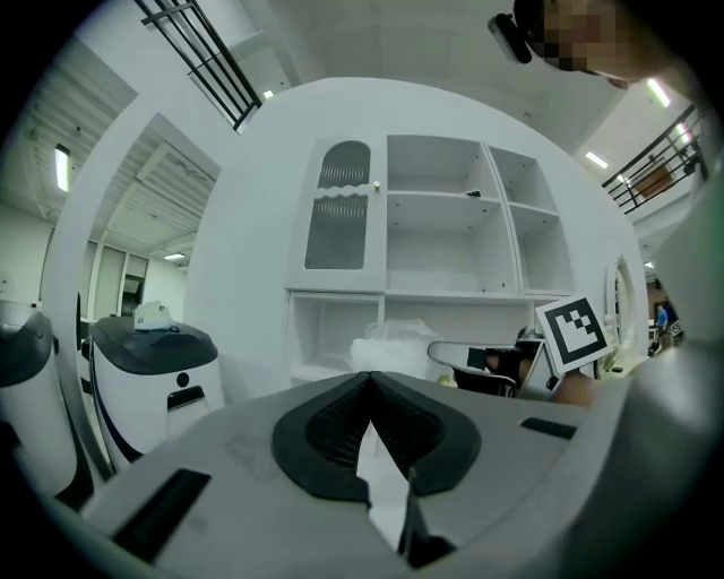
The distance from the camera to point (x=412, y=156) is 621 mm.
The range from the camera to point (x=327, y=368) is 489 mm.
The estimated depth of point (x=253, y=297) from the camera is 774 mm.
